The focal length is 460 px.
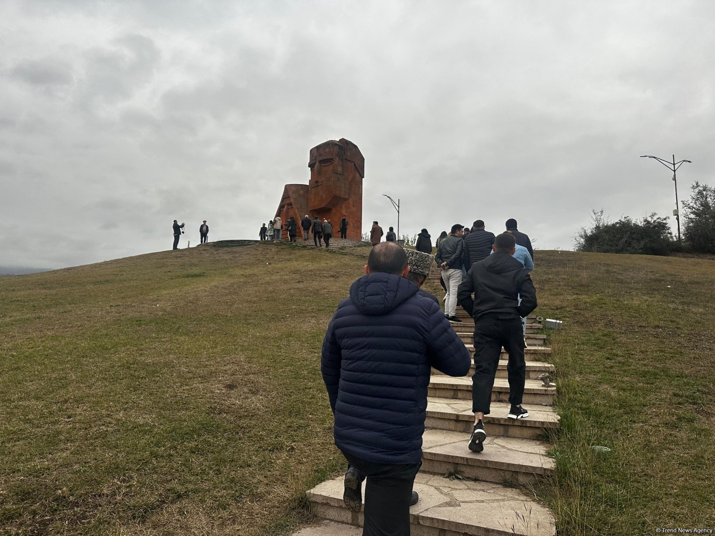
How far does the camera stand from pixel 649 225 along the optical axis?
85.6 feet

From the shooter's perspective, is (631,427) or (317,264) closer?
(631,427)

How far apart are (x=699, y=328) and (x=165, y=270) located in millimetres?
17831

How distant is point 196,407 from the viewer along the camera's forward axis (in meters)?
5.32

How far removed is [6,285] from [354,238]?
17.7 m

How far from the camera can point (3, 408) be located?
201 inches

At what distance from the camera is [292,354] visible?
297 inches

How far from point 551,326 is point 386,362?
6.92 meters

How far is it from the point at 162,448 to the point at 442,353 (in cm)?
333

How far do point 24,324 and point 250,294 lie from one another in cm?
536

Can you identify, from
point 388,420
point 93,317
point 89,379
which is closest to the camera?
point 388,420

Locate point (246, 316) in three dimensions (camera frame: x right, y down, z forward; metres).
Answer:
(-2.54, 1.10, 10.54)

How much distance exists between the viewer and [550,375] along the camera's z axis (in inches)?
224

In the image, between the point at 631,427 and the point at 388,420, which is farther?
the point at 631,427

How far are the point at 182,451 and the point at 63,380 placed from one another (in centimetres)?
277

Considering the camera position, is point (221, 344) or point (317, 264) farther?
point (317, 264)

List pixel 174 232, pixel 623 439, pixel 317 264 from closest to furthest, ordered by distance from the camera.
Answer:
pixel 623 439
pixel 317 264
pixel 174 232

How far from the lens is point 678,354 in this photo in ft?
20.9

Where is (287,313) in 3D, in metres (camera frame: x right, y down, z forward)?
(-1.64, 1.07, 10.87)

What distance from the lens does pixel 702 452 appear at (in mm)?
3771

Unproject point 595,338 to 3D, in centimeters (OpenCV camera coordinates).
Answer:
(383, 114, 743)

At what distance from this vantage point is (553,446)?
3934mm

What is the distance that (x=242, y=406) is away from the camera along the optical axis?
17.8 ft
